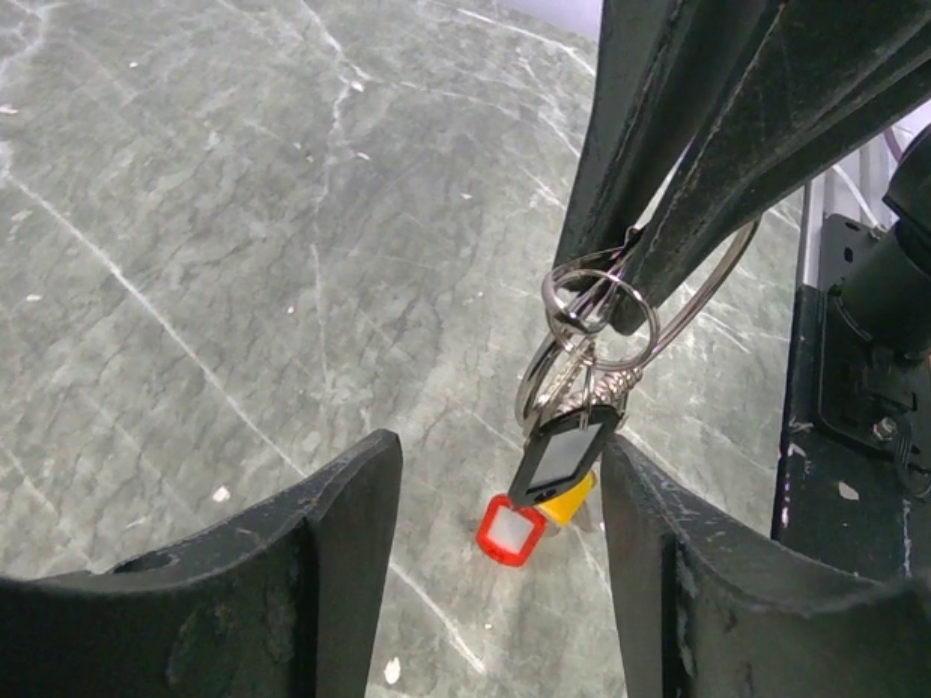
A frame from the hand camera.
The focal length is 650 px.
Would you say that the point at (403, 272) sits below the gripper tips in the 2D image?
No.
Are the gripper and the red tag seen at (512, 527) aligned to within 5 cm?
No.
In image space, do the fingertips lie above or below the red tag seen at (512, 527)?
The fingertips appear above the red tag seen at (512, 527) in the image.
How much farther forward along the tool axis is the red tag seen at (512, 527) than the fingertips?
The axial distance from the jaws to the red tag seen at (512, 527) is 2.9 cm.
